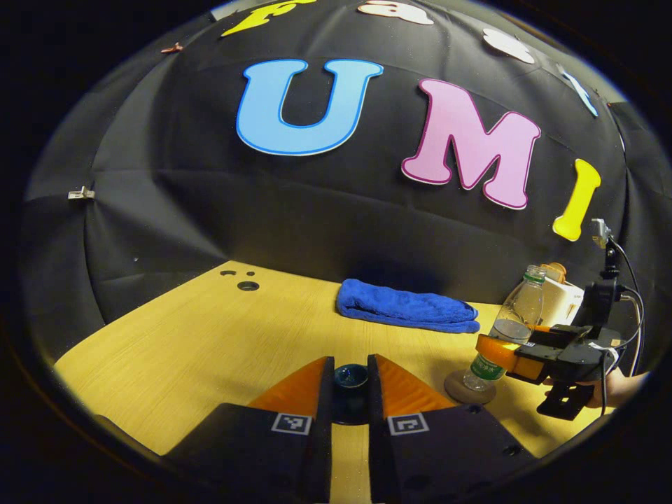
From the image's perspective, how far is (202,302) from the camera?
0.399m

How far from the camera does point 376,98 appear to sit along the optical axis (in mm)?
374

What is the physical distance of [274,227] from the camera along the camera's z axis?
0.540 meters

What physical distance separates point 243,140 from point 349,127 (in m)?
0.243

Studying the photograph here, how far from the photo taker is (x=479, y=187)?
422mm

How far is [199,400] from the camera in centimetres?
16.9

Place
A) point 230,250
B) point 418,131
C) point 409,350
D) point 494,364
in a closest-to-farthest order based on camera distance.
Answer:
point 494,364
point 409,350
point 418,131
point 230,250

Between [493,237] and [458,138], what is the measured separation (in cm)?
28.8

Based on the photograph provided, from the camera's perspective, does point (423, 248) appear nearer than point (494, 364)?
No

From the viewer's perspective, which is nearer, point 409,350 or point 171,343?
point 171,343

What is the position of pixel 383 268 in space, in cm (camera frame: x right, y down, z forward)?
(11.8, 4.7, 54.9)

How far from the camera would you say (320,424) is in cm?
6.6

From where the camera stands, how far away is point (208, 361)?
24.3 centimetres

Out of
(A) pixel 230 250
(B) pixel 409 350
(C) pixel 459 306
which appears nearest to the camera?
(B) pixel 409 350

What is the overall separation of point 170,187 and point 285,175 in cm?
36.9

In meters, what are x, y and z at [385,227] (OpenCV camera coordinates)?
(0.113, -0.063, 0.501)

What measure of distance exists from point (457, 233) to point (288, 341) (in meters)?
0.452

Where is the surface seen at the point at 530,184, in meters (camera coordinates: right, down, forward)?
(0.496, -0.205, 0.389)

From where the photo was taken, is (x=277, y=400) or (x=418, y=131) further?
(x=418, y=131)

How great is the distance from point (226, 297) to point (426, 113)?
25.17 inches

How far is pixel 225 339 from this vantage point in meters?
0.306

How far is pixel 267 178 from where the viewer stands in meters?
0.480

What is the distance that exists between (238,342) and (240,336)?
18 millimetres
